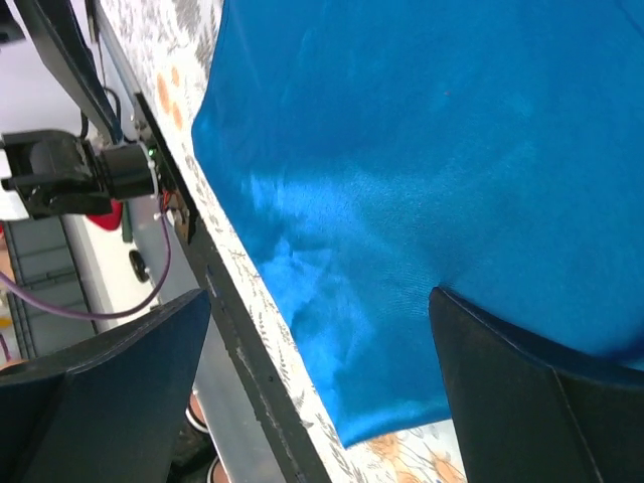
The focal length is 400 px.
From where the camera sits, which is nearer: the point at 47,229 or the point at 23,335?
the point at 23,335

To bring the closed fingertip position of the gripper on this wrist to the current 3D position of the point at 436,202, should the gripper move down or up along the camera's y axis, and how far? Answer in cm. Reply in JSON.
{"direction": "up", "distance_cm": 3.4}

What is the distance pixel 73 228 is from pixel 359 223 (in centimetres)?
267.9

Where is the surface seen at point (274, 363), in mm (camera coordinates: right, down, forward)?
(-41, 100, 335)

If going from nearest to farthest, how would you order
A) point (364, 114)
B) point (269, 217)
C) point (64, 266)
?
point (364, 114)
point (269, 217)
point (64, 266)

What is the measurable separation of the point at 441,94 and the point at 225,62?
16.7 centimetres

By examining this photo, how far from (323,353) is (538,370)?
0.17 m

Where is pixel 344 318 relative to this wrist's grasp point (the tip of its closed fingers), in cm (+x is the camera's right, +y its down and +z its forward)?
(1.3, 1.8, 5.6)

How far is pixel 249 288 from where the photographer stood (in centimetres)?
33.4

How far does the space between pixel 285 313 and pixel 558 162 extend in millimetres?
194

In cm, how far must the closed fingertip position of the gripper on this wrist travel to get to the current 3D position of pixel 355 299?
4.8

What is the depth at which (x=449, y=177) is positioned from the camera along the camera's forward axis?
13.0 cm

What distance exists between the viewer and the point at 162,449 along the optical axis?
0.347 ft

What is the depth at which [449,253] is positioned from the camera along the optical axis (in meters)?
0.14

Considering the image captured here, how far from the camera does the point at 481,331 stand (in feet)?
0.33

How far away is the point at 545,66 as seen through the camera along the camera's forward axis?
0.316ft

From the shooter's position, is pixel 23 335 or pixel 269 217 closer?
pixel 269 217

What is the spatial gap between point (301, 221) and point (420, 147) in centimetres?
9.4

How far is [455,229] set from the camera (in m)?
0.13

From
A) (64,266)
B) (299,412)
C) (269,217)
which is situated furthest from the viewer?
(64,266)

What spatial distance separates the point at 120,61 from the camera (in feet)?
1.72

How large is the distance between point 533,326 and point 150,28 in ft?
1.34

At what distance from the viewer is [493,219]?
0.396ft

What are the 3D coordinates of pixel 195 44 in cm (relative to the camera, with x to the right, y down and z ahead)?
(-9.3, -14.7, 28.7)

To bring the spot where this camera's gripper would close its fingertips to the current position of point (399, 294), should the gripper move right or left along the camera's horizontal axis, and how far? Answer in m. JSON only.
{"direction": "right", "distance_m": 0.034}

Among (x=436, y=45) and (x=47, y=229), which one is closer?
(x=436, y=45)

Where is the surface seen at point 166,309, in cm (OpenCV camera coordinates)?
(-4.6, 1.9, 11.7)
